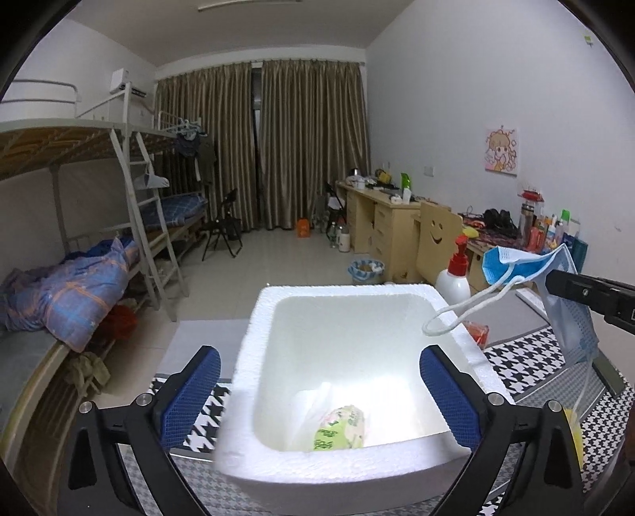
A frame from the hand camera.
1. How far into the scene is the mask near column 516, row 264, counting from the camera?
11.4 centimeters.
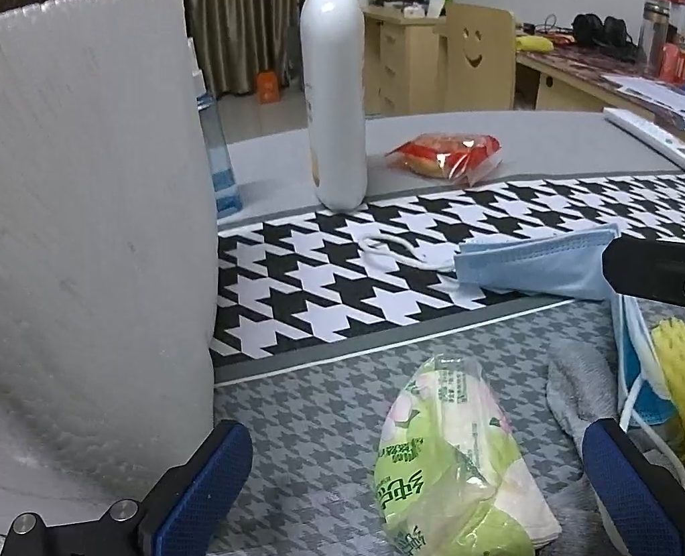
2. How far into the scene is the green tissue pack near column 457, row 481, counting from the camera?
10.0 centimeters.
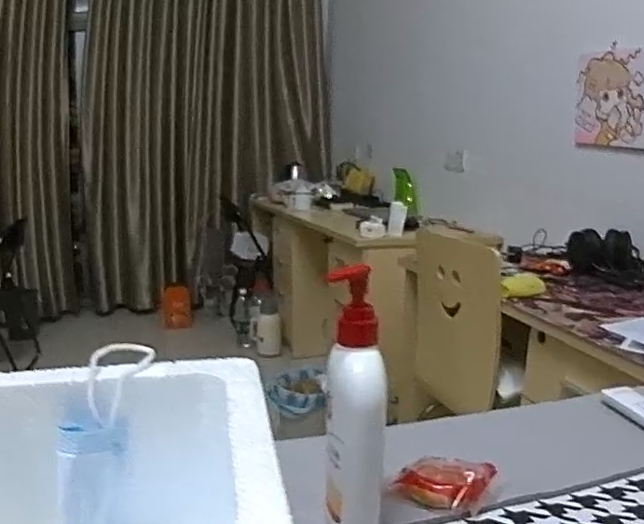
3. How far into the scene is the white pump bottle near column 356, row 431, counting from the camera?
35.5 centimeters.
